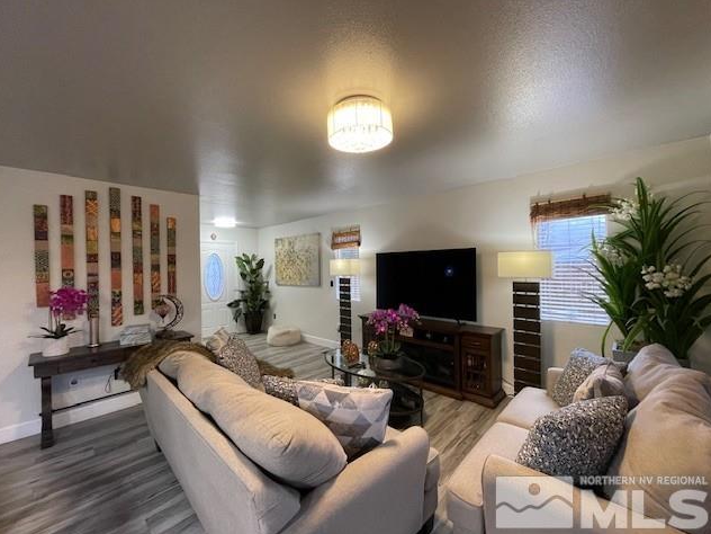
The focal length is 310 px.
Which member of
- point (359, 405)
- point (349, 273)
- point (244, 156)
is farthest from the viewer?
point (349, 273)

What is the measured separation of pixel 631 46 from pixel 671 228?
5.23ft

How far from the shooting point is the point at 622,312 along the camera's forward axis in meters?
2.41

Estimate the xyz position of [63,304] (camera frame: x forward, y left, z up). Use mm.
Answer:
(2675, 2565, -331)

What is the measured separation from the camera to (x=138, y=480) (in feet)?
6.84

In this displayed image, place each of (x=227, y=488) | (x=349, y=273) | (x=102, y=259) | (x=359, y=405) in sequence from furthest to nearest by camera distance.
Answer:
1. (x=349, y=273)
2. (x=102, y=259)
3. (x=359, y=405)
4. (x=227, y=488)

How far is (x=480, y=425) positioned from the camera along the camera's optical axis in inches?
107

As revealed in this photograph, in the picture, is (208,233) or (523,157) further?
(208,233)

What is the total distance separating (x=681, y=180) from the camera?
8.06 feet

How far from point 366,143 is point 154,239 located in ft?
9.77

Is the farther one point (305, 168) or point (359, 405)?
point (305, 168)

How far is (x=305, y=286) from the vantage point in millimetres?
5886

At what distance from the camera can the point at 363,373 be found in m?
2.62

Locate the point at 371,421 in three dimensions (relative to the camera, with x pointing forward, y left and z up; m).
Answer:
(1.31, -0.07, -0.66)

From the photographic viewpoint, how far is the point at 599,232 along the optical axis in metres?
2.83

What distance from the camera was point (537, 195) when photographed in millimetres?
3156

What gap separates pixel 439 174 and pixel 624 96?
61.6 inches

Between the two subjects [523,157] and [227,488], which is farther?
[523,157]

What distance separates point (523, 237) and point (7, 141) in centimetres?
441

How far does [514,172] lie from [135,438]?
431 cm

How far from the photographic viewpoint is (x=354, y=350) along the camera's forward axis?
115 inches

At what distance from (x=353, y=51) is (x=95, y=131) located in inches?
74.1

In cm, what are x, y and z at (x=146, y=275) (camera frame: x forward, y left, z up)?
(344, 236, -10)
